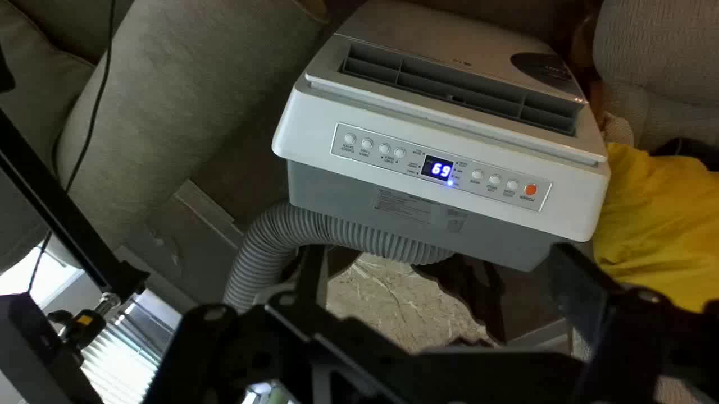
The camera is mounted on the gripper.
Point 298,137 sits 0.599 m from the camera.
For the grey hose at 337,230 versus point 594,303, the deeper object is the grey hose at 337,230.
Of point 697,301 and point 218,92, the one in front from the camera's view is point 697,301.
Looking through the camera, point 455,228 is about 0.673 m away.
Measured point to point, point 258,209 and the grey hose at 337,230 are 0.922 m apart.
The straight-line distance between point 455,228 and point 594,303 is 0.549 m.
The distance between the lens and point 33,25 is 0.949 m.
